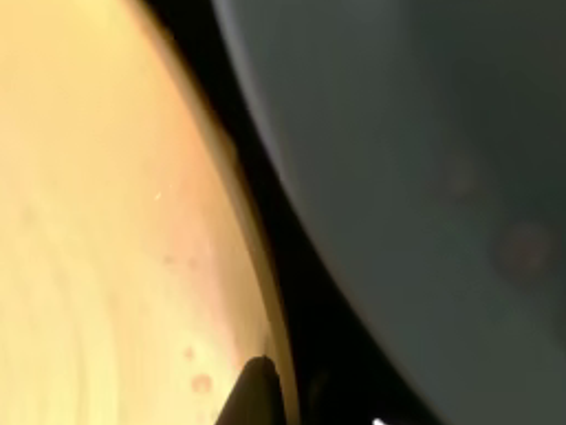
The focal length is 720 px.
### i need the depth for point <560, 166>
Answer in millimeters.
79 mm.

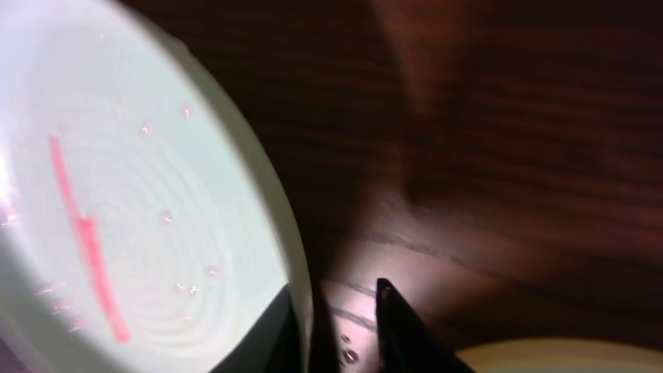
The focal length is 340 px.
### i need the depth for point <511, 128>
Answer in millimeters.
104 mm.

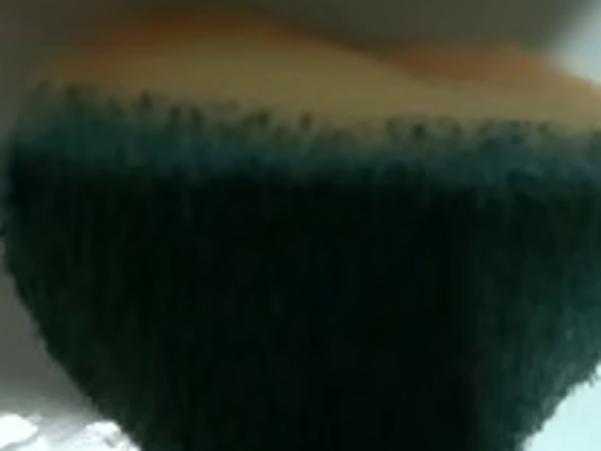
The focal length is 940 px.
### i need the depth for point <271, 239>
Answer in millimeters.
63 mm.

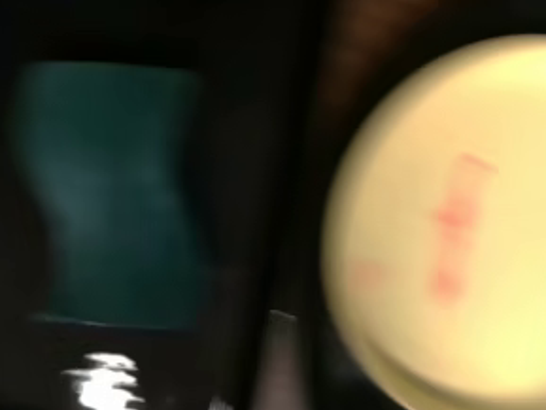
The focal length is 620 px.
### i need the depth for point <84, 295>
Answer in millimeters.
262 mm.

